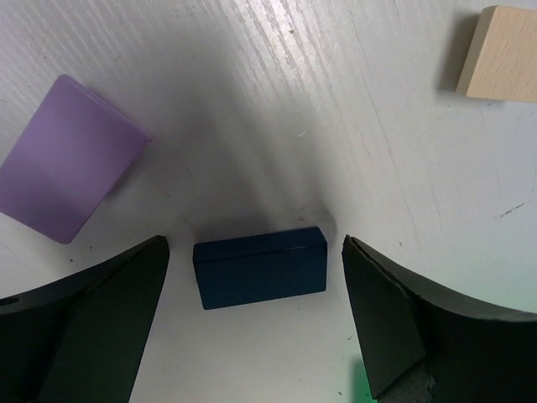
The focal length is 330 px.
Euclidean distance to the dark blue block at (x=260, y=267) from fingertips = 0.011m
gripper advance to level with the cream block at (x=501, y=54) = 0.033m
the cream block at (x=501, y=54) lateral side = right
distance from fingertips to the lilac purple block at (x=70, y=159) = 0.079m
